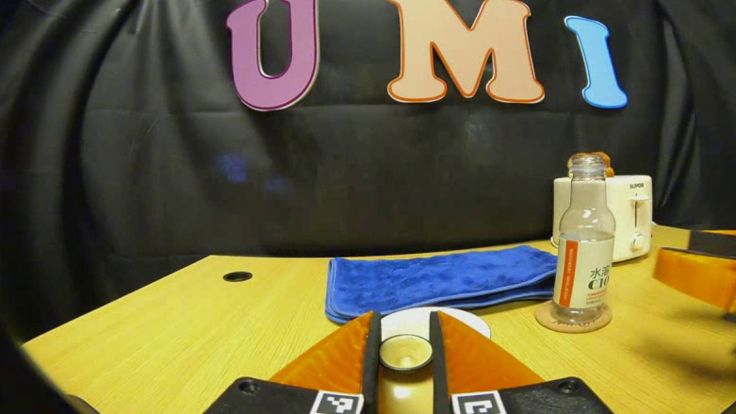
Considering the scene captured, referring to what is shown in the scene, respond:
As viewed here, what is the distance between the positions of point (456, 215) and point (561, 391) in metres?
0.540

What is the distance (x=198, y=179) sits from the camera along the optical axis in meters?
0.571

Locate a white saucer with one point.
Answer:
[465,322]

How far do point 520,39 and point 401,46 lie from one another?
0.908 feet

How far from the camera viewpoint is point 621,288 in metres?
0.283

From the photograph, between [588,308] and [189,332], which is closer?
[588,308]

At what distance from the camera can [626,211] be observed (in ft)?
1.105

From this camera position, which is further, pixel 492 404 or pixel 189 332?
pixel 189 332

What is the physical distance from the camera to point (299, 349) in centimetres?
25.7

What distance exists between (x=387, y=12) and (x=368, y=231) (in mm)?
519

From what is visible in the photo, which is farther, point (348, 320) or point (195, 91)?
point (195, 91)

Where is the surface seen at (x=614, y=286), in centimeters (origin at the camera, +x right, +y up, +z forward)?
(32.5, -13.3, 29.3)

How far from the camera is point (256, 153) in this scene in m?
0.569

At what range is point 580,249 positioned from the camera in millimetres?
226

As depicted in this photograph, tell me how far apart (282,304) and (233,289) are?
105mm

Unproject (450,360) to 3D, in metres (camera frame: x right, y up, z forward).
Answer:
(0.031, -0.071, 0.103)

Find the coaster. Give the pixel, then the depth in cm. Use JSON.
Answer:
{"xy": [576, 326], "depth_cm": 22.7}

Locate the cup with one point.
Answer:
(404, 352)

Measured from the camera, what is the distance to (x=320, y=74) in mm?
527

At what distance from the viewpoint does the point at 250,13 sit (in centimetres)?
48.8
